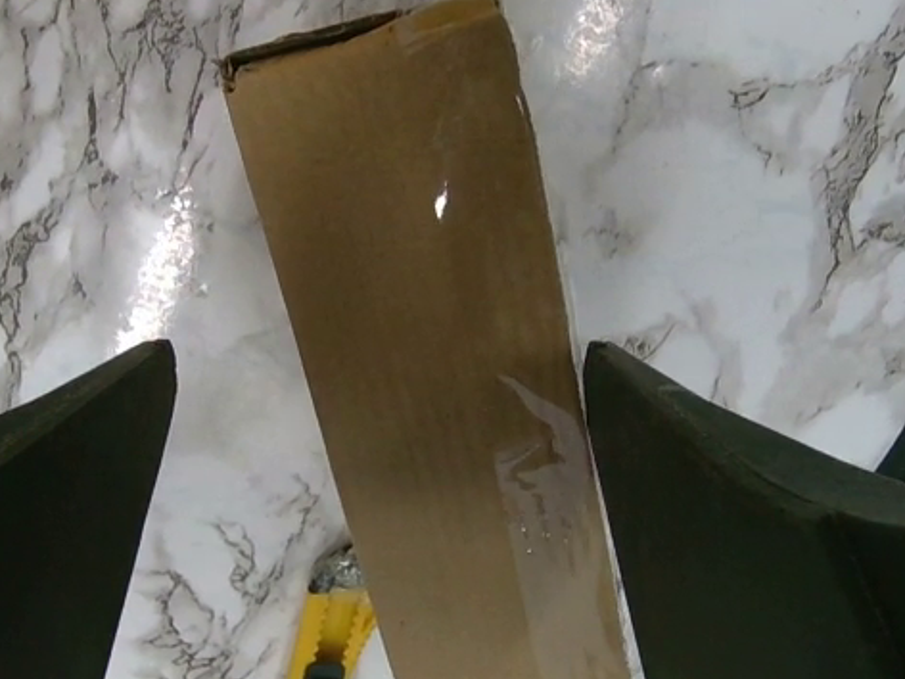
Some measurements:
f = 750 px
the yellow cutter @ (x=336, y=618) left-right relation to gripper ... left
